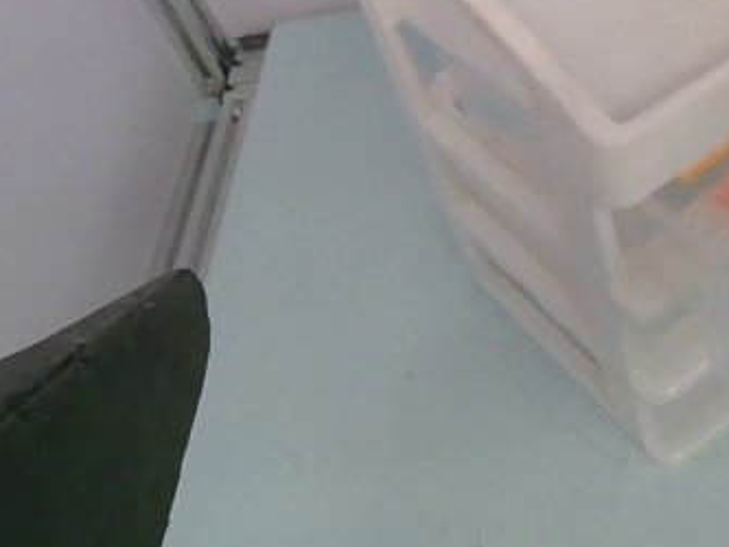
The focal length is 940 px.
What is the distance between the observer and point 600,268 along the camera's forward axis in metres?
0.328

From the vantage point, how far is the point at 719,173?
33.5 cm

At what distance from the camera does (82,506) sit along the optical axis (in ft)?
0.369

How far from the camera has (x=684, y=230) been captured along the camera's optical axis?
0.326m

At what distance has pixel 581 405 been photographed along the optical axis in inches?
18.79

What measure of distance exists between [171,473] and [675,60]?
240mm

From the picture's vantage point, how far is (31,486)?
0.328 ft

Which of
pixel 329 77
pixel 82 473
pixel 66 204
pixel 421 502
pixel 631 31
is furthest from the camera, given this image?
pixel 329 77

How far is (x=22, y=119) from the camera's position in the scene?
1.907ft

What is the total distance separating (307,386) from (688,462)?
8.31 inches

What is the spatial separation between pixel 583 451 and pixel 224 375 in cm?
21.5

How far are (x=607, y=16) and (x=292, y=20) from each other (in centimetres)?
45.6

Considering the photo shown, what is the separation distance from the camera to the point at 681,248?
329 mm

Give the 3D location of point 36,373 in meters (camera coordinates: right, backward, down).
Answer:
(-0.035, -0.106, 0.010)

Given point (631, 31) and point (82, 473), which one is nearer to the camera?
point (82, 473)

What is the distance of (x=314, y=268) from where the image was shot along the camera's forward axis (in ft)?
1.944

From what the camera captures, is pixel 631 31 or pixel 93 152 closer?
pixel 631 31

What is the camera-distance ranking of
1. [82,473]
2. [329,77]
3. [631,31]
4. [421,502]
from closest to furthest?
[82,473] → [631,31] → [421,502] → [329,77]

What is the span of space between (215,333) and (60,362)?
0.482 metres

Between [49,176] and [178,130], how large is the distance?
0.559 ft

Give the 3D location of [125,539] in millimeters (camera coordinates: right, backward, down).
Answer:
(-29, -126, 33)

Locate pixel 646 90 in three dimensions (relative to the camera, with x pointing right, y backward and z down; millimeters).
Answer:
(96, -307, -62)
